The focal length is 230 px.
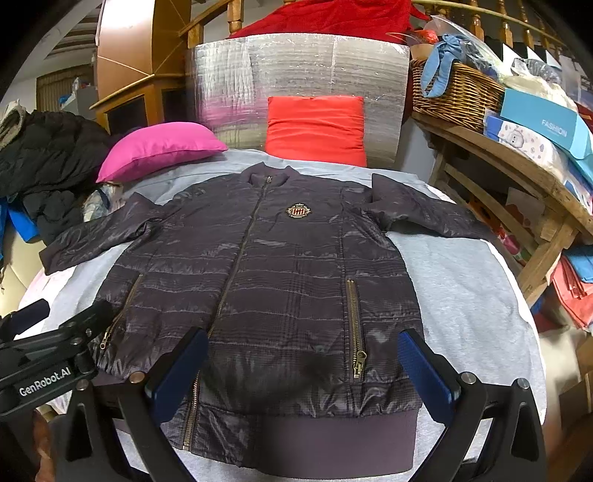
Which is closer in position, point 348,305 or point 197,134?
point 348,305

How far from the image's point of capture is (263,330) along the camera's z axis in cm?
26.0

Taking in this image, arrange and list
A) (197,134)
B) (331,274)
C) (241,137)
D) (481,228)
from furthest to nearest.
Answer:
(241,137) → (197,134) → (481,228) → (331,274)

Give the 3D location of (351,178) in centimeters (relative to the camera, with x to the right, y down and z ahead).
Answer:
(15.0, -23.6, 62.1)

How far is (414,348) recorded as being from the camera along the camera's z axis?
0.296ft

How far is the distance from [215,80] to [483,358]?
127.2 centimetres

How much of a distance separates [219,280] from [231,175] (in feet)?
1.197

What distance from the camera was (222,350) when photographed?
235mm

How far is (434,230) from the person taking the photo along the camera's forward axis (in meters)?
0.436

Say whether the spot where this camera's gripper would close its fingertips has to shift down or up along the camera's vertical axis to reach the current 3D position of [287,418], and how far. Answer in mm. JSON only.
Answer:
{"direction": "down", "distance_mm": 116}

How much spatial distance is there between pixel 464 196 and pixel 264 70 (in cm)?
106.2

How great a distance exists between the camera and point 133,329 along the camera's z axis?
249 millimetres

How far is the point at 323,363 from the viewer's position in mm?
224

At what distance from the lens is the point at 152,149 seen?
0.497 m

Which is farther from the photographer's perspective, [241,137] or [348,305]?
[241,137]

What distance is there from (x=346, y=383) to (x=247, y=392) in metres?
0.100

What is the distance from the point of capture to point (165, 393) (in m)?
0.064

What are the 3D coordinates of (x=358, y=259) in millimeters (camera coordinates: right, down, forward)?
(90, -1, 343)

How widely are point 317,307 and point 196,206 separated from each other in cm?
37.3

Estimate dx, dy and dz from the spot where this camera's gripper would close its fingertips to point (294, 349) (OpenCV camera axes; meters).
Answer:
(-0.006, 0.063, 0.111)

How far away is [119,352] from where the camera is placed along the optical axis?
0.719 feet

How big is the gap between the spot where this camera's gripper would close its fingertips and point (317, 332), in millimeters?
138

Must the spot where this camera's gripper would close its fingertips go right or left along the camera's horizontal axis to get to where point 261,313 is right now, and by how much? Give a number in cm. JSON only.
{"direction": "left", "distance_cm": 4.9}

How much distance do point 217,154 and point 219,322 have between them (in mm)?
579

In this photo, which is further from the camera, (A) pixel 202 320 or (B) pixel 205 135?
(B) pixel 205 135

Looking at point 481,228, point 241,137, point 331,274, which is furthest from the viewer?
point 241,137

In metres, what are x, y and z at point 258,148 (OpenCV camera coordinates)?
(-0.201, -0.546, 1.006)
